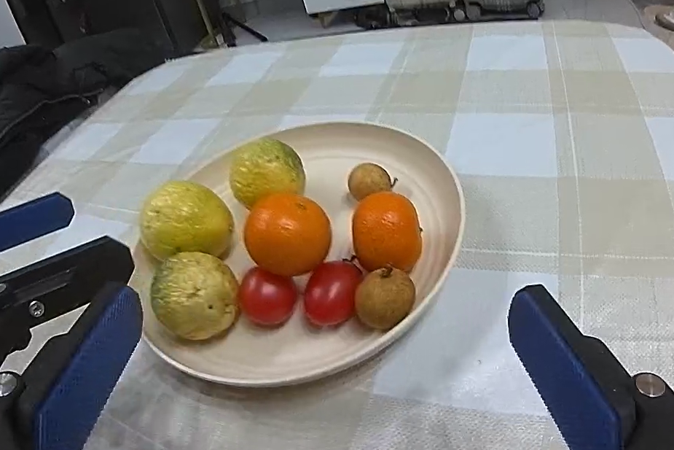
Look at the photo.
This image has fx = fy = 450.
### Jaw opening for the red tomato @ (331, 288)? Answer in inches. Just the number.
1.0

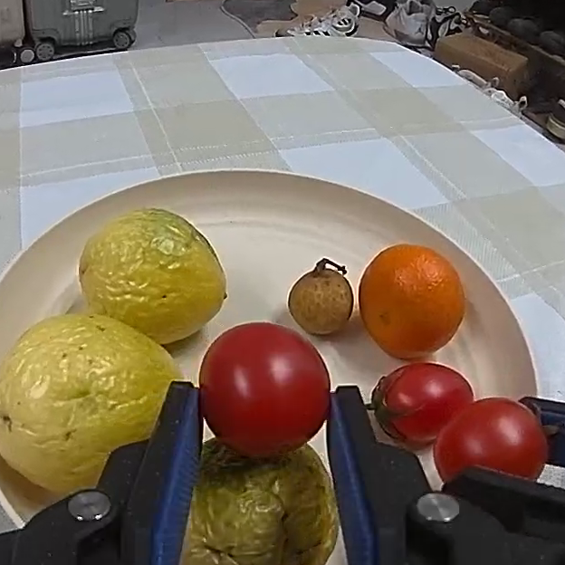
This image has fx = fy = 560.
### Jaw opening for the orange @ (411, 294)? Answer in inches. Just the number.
1.9

